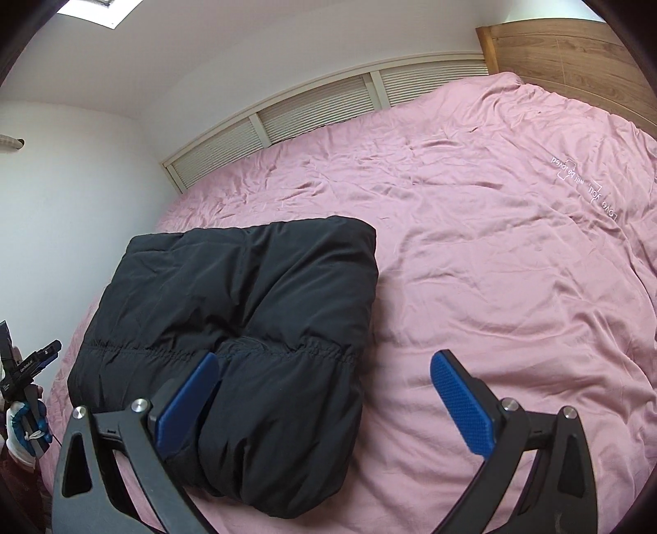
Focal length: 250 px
the point at <178, 158> distance from viewpoint (cm): 140
the point at <226, 74> z distance from camera (cm): 102
the point at <401, 86> distance from the point at <226, 74> (cm): 99
the point at <361, 110> distance from lens (cm): 121
the point at <401, 86> depth from viewpoint (cm): 105
viewer distance to the point at <281, 458> (cm): 14
the point at <251, 101> distance to camera (cm): 116
distance camera to the point at <524, 378> (cm): 17
